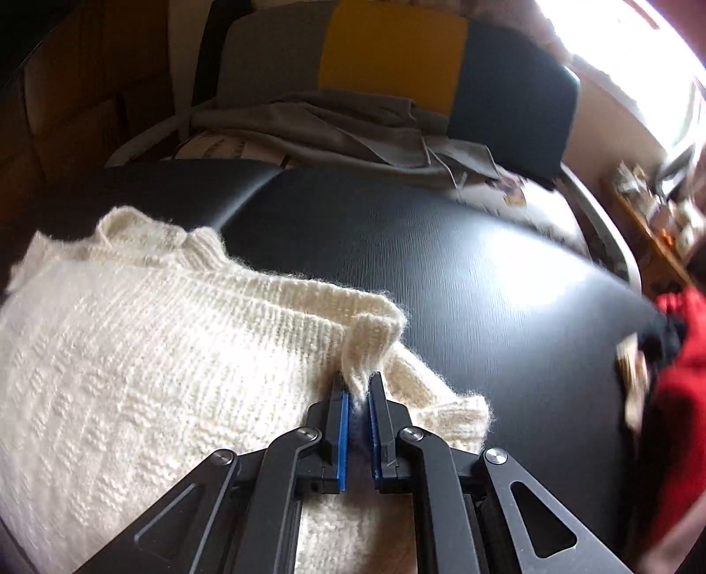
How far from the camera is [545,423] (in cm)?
12.5

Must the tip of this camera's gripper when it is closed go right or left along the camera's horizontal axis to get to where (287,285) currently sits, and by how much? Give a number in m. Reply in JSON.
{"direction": "left", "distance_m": 0.037}

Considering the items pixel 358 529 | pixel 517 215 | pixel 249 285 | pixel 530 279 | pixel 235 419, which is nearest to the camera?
pixel 358 529

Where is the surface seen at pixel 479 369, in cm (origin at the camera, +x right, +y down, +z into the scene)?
(7.4, 3.6, 14.3)

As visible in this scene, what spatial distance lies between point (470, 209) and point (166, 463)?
309 mm

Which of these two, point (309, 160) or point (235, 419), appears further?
point (309, 160)

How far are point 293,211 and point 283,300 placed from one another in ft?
0.324

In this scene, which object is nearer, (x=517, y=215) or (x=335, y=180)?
(x=335, y=180)

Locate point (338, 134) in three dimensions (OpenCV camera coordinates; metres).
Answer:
(-0.029, -0.359, 0.478)

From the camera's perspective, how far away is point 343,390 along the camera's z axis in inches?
4.19

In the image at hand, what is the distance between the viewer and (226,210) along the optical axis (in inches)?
8.13

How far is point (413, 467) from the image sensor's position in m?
0.066

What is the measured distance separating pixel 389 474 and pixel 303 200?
0.709 ft

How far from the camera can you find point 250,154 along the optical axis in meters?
0.478

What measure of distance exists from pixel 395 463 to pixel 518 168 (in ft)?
2.573

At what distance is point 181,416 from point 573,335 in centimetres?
27.2

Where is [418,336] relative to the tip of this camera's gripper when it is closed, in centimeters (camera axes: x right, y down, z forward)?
(3.7, -2.0, 2.3)

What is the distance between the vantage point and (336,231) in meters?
0.199

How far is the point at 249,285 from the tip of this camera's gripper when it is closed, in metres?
0.082

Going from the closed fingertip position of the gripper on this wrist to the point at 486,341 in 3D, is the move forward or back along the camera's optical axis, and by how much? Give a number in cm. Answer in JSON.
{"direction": "forward", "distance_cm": 2.6}

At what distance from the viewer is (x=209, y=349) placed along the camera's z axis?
4.90 inches

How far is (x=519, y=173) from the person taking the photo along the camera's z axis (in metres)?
0.532

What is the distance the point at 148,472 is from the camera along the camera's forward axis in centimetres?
7.9

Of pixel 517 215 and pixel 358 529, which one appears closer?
pixel 358 529

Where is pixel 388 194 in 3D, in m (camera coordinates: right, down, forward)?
(0.034, -0.108, 0.240)

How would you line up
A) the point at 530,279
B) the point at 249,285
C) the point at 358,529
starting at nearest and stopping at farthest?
the point at 358,529 → the point at 249,285 → the point at 530,279

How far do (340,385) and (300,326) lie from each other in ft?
0.136
